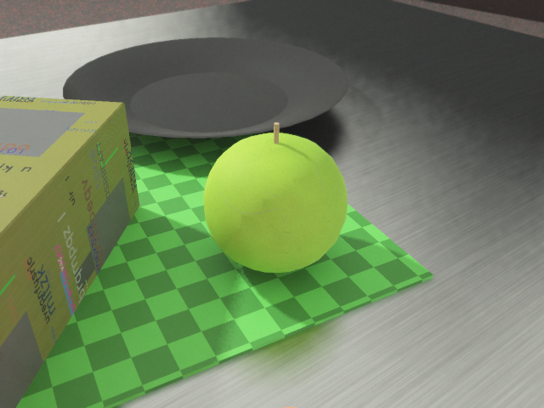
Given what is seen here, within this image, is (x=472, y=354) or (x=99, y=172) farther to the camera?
(x=99, y=172)

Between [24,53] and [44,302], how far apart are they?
18.39 inches

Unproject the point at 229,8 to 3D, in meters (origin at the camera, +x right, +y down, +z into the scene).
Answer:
(-0.062, -0.288, 0.792)

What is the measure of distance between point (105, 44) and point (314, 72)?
277 millimetres

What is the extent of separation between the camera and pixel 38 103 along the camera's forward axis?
30.0 cm

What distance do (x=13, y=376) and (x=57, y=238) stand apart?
0.195ft

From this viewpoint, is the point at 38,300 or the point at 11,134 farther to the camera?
the point at 11,134

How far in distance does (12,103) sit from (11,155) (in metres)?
0.07

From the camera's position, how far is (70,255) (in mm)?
251

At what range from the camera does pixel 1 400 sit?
205 millimetres

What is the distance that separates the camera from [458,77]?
1.804 ft

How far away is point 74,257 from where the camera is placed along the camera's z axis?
256 mm

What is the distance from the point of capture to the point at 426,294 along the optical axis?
27.7 centimetres

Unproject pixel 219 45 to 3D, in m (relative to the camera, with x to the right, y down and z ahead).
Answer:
(-0.055, -0.166, 0.563)

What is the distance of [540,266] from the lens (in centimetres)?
29.7

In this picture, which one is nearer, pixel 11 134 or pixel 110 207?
pixel 11 134

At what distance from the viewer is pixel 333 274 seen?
287 mm
